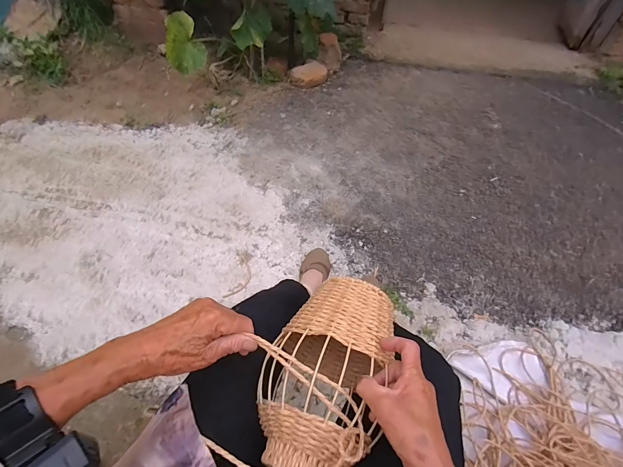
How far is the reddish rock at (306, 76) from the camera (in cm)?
166.8
